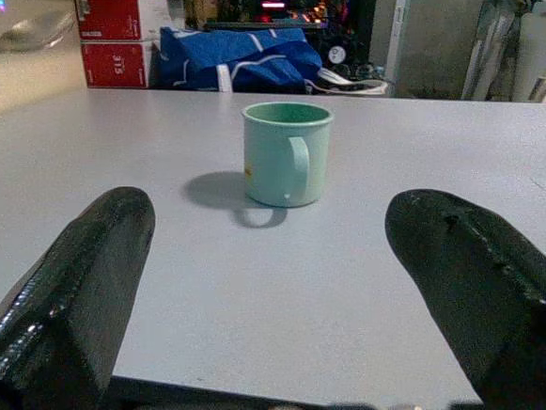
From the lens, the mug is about 0.31 m away.
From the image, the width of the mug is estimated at 0.07 m.
